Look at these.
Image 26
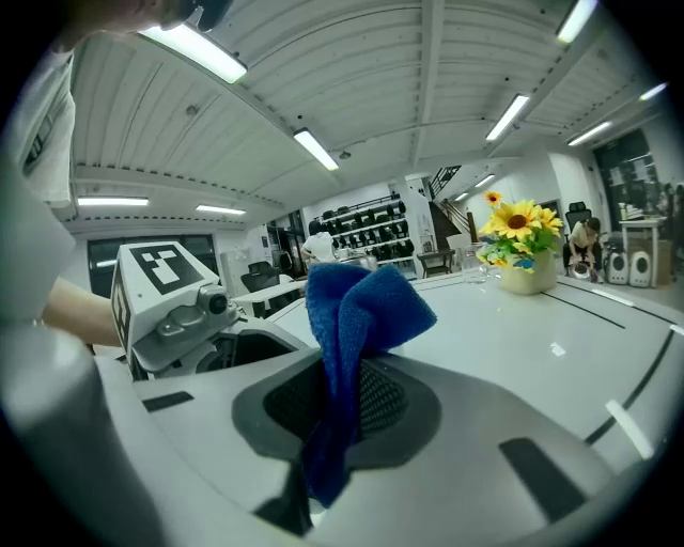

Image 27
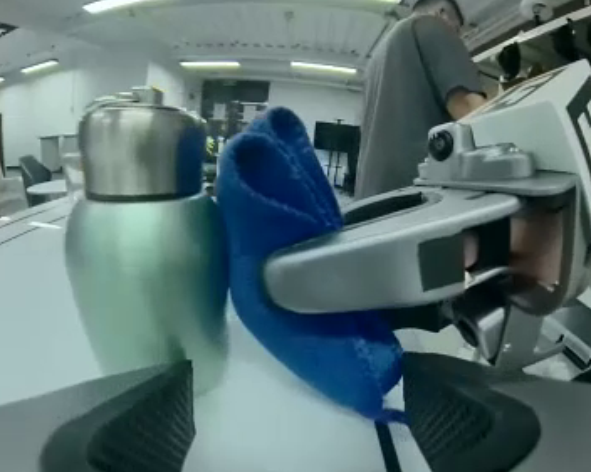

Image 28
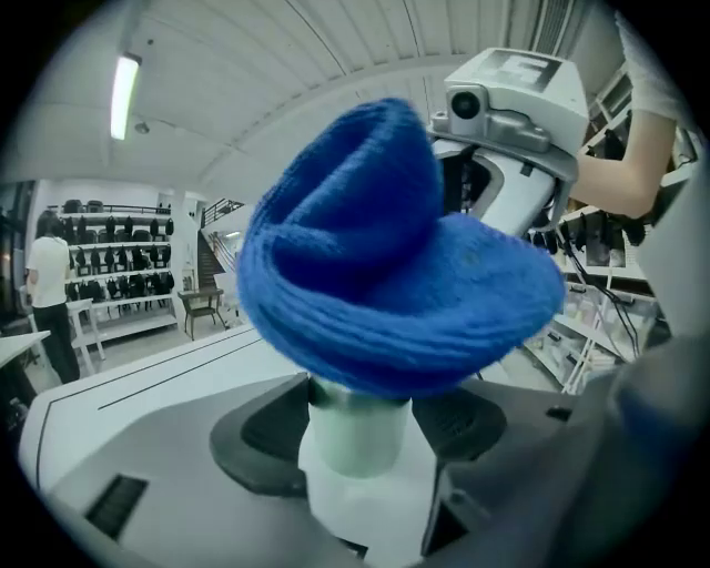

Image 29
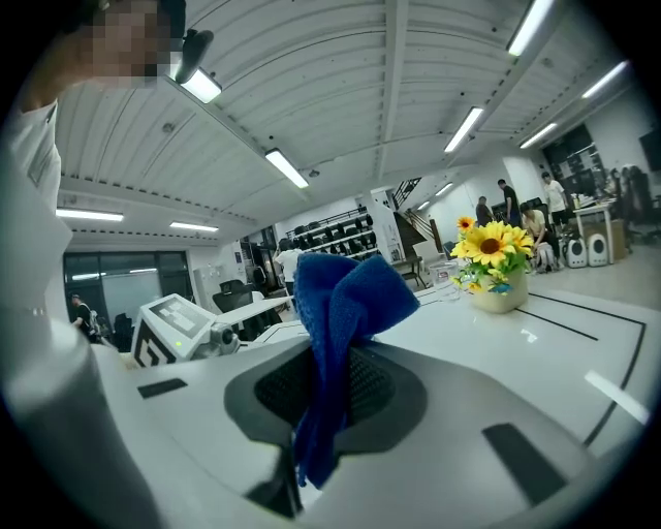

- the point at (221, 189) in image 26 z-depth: 2.6m
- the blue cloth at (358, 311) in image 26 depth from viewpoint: 0.1m
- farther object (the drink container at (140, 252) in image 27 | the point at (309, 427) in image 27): the point at (309, 427) in image 27
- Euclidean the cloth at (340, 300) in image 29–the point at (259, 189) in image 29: 3.5m
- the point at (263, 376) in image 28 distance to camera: 0.2m
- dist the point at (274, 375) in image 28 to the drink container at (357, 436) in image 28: 0.2m
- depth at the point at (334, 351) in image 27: 0.1m
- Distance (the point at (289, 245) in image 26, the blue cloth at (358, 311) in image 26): 4.8m
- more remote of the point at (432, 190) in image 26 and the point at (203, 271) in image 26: the point at (432, 190) in image 26
